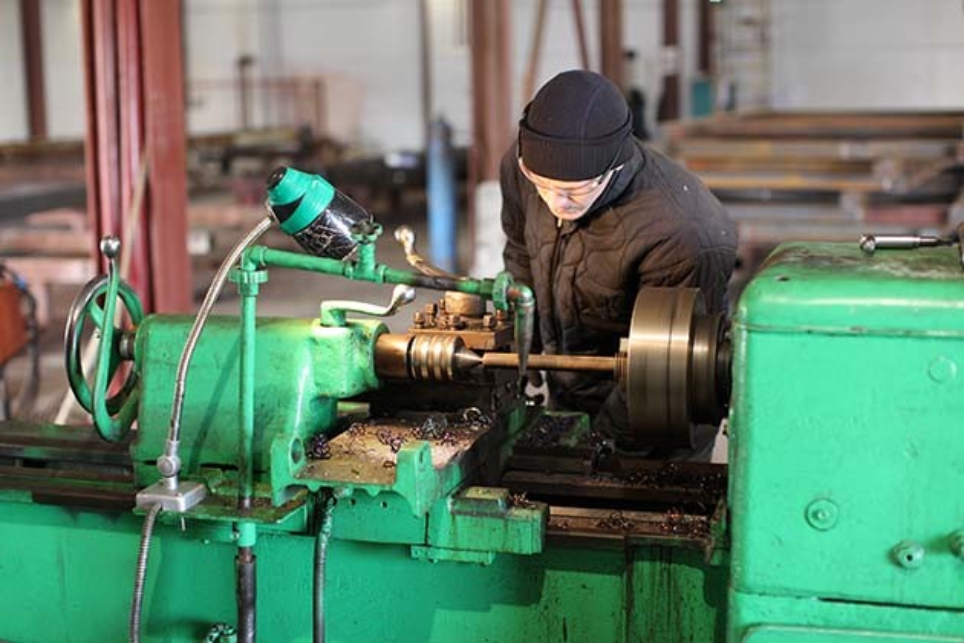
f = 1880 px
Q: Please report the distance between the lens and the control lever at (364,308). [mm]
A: Maybe 3687 mm.
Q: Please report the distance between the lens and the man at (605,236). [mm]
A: Maybe 4467 mm.
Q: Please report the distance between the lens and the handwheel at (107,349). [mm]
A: Maybe 3847 mm.
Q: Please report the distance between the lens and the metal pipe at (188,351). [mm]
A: Maybe 3503 mm.
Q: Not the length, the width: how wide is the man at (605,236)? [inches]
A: Around 20.9 in across.
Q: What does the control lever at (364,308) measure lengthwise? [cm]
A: I'd say 18.4 cm.
